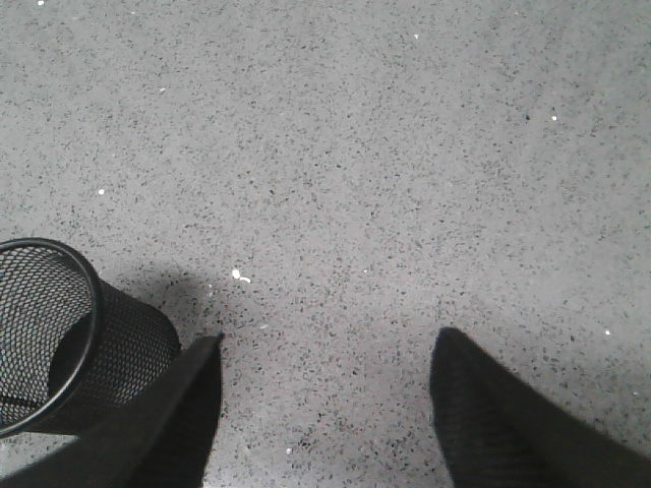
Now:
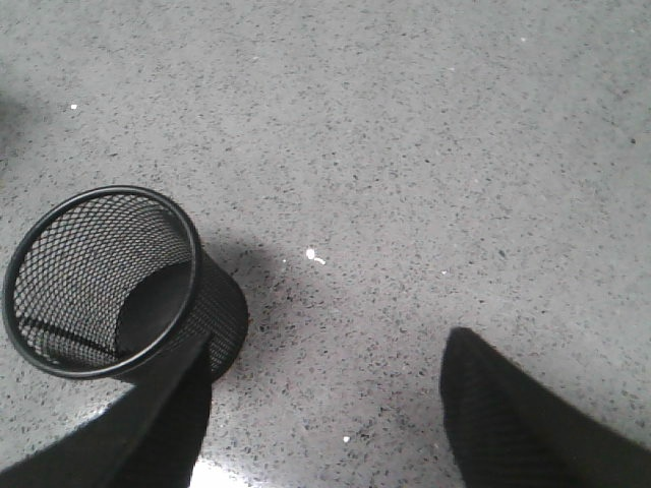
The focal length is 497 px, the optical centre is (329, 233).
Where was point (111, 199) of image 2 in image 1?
[10, 254]
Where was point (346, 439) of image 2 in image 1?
[288, 451]
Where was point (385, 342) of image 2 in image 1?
[316, 348]
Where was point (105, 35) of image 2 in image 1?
[10, 88]
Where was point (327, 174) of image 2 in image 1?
[243, 193]
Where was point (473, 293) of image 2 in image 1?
[395, 286]
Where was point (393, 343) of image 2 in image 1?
[324, 348]
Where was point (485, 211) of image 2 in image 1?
[398, 206]
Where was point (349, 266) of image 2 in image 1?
[274, 280]
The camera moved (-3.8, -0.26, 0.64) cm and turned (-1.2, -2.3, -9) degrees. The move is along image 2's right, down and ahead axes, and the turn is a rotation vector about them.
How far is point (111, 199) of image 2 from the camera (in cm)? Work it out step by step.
In image 1: (10, 254)
Lens distortion: small
Corrected for the turn = (10, 254) rotated by (1.2, 2.3, 9) degrees = (39, 196)
Parallax in x = 39 - 111 = -72 px
Pixels from centre = 39 - 329 = -290 px
Depth = (focal length · move right - pixels from centre · move ahead) / parallax = (497 · (-3.8) - (-290) · 0.64) / (-72) = (-1888.6 - (-185.6)) / (-72) = -1703 / (-72) = 23.7 cm
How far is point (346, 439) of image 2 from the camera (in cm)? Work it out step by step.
In image 1: (288, 451)
Lens distortion: small
Corrected for the turn = (288, 451) rotated by (1.2, 2.3, 9) degrees = (276, 431)
Parallax in x = 276 - 346 = -70 px
Pixels from centre = 276 - 329 = -53 px
Depth = (focal length · move right - pixels from centre · move ahead) / parallax = (497 · (-3.8) - (-53) · 0.64) / (-70) = (-1888.6 - (-33.92)) / (-70) = -1854.68 / (-70) = 26.5 cm
